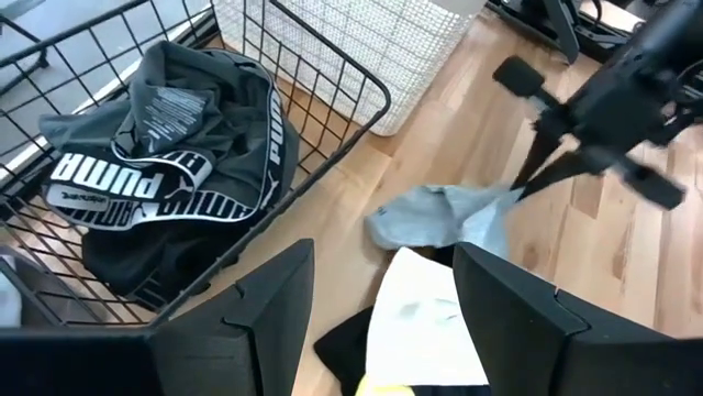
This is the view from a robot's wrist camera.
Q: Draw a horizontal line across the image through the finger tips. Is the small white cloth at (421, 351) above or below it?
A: In the image, the small white cloth at (421, 351) is below the finger tips.
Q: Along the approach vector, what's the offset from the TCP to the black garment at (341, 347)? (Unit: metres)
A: 0.163 metres ahead.
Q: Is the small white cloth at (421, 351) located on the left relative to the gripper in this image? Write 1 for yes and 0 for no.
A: 0
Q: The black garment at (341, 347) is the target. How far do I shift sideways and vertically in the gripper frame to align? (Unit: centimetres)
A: It's 2.3 centimetres left and 18.1 centimetres down in the gripper's frame.
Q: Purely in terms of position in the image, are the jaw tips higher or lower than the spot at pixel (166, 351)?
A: In the image, the jaw tips appear higher than the spot at pixel (166, 351).
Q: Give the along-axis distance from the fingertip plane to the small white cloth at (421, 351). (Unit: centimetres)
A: 12.6 centimetres from the fingertips.
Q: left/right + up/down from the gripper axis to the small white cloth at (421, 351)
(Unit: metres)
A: Go 0.042 metres right and 0.152 metres down.
